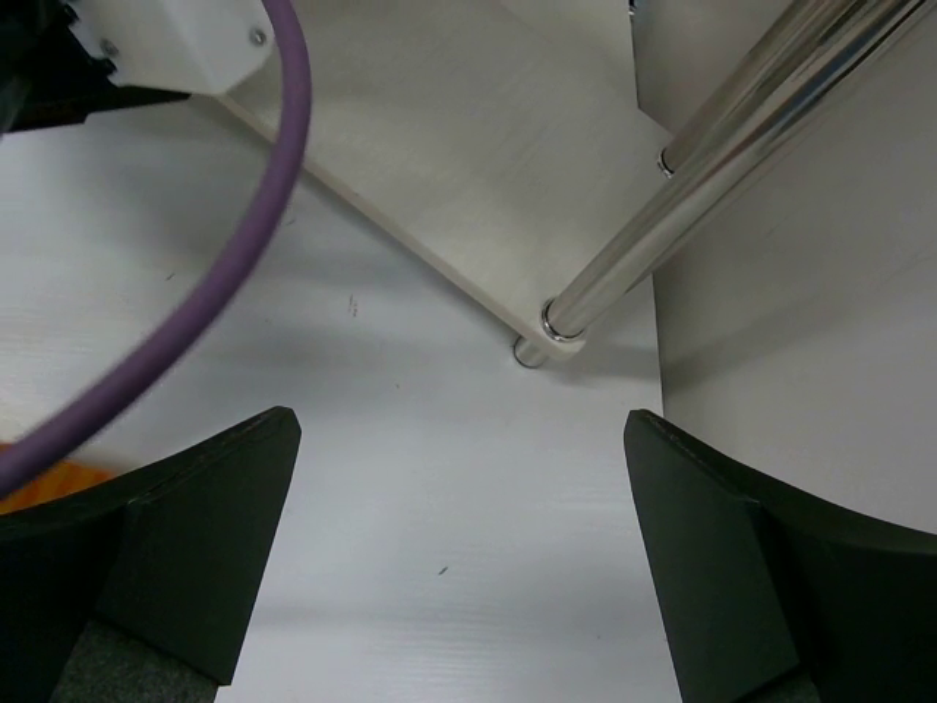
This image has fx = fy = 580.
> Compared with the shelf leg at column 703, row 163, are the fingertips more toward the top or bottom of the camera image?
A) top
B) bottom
B) bottom
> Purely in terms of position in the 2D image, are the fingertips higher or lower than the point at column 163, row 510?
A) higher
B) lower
A) higher
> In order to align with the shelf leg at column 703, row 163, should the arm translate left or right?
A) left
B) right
B) right
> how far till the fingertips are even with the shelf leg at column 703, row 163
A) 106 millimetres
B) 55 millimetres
A) 106 millimetres
